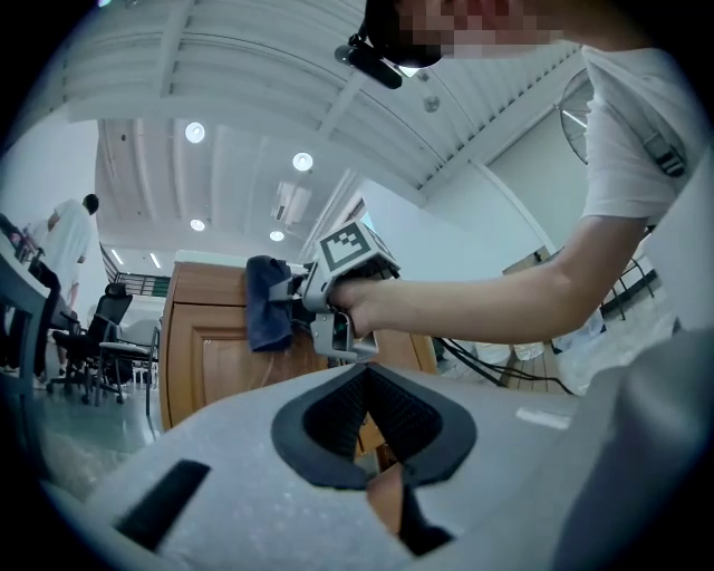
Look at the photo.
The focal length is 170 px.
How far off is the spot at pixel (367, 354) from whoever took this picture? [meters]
0.193

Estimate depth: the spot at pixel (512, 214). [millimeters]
1655

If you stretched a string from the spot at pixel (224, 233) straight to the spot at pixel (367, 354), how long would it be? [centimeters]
798.9

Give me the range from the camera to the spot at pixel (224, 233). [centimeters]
557.0

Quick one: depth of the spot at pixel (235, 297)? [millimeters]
234

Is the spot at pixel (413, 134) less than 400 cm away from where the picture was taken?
yes

